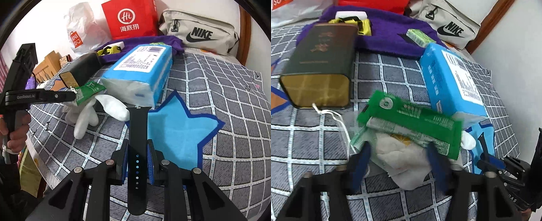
Q1. What's the depth of the purple towel seen at (392, 31) in this frame in cm?
A1. 28.5

Q2. Compared with the white cloth seen at (400, 153), is the blue tissue pack seen at (452, 86) farther from the camera? Write 1 for yes and 0 for no.
A2. 1

Q3. Which of the dark tin seen at (321, 63) and point (389, 54) is the camera farther from?
A3. point (389, 54)

Q4. Is the green packet seen at (412, 122) at a shallower depth than point (380, 13)? Write 1 for yes and 0 for no.
A4. 1

Q5. Compute the norm of the vector from the green packet seen at (412, 122) to the white cloth seen at (400, 153). (Unit: cm)
A5. 3.8

